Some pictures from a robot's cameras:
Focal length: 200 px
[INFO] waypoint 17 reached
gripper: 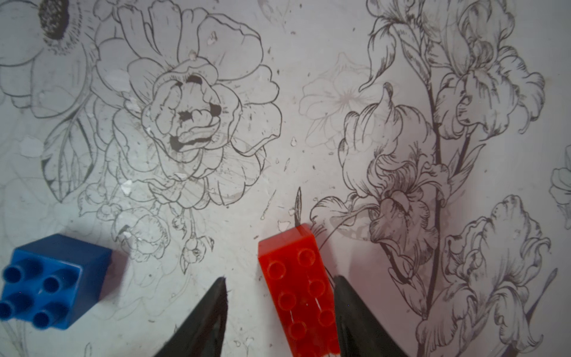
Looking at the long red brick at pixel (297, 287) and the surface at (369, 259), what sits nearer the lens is the long red brick at pixel (297, 287).
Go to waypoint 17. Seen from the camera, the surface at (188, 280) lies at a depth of 120 mm.
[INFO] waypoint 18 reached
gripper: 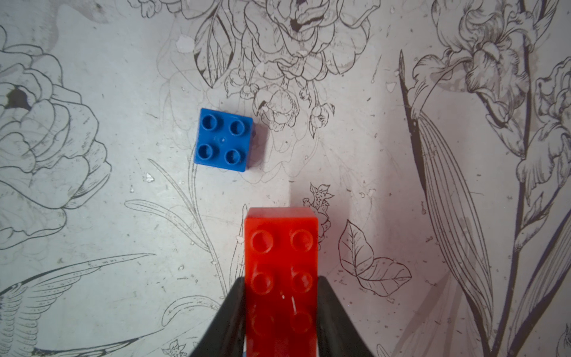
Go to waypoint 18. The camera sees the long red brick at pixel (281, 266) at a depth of 82 mm.
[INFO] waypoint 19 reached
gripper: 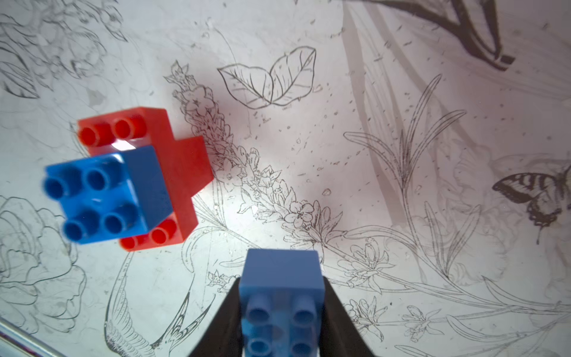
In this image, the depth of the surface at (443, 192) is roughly 155 mm.
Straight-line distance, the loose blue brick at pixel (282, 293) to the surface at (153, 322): 187 mm.
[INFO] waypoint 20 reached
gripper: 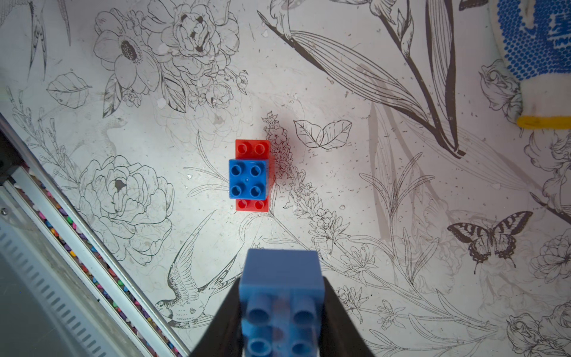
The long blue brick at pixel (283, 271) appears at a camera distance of 80 mm.
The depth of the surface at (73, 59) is 242 mm.
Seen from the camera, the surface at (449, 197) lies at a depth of 235 mm.
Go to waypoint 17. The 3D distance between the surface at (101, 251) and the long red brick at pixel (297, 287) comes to 109 mm.
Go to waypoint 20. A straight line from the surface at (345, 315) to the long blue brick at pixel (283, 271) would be 26 mm long.
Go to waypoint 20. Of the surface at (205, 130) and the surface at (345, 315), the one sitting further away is the surface at (205, 130).
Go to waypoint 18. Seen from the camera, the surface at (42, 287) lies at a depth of 141 mm.
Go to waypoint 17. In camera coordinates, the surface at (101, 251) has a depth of 110 mm.
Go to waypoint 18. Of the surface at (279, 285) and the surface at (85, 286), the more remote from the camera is the surface at (85, 286).
